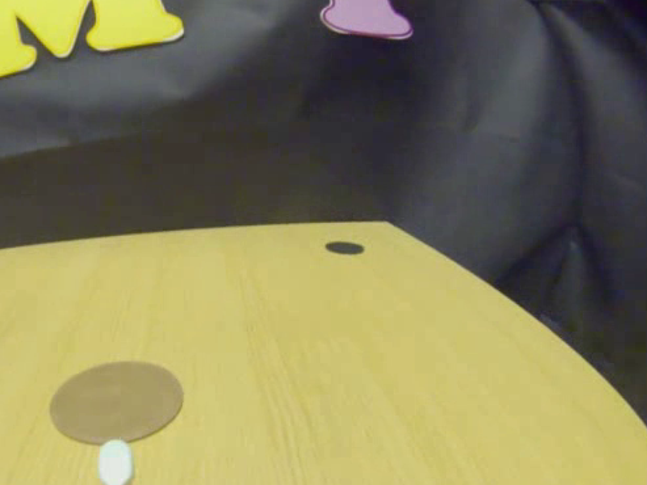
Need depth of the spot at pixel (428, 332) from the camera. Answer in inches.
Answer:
14.2 inches
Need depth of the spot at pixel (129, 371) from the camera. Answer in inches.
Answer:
10.2 inches
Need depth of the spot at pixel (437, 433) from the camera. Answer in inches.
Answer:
9.1 inches
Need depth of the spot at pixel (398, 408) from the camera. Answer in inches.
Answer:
9.9 inches
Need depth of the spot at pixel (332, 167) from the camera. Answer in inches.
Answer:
26.2 inches
